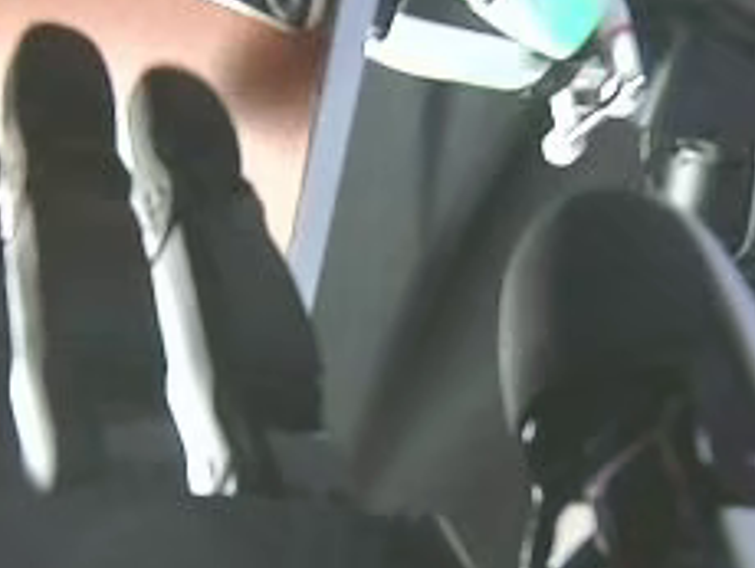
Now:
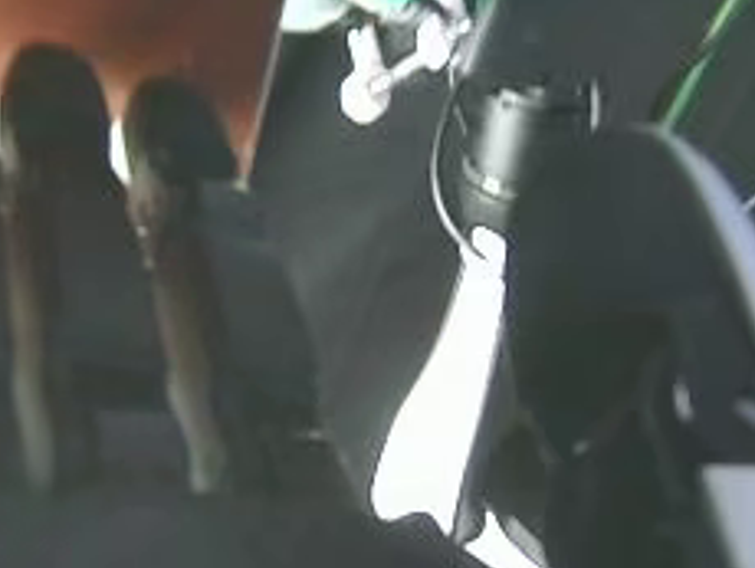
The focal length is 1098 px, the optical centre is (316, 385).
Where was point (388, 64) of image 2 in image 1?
[582, 116]
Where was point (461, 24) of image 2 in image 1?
[633, 82]
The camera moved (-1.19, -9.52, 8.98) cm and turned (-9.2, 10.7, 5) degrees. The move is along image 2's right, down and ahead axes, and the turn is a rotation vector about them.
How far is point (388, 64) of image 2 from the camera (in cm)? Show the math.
In image 1: (582, 116)
Lens distortion: small
Without the rotation = (582, 116) rotated by (9.2, -10.7, -5) degrees = (348, -85)
Parallax in y = -85 - 64 = -149 px
Pixels from centre = -85 - 385 = -470 px
Depth = (focal length * move down - pixels from centre * move ahead) / parallax = (1098 * (-9.52) - (-470) * 8.98) / (-149) = (-10452.96 - (-4220.6)) / (-149) = -6232.36 / (-149) = 41.8 cm
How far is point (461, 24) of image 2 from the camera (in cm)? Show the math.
In image 1: (633, 82)
Lens distortion: small
Without the rotation = (633, 82) rotated by (9.2, -10.7, -5) degrees = (396, -123)
Parallax in y = -123 - 24 = -147 px
Pixels from centre = -123 - 385 = -508 px
Depth = (focal length * move down - pixels from centre * move ahead) / parallax = (1098 * (-9.52) - (-508) * 8.98) / (-147) = (-10452.96 - (-4561.84)) / (-147) = -5891.12 / (-147) = 40.1 cm
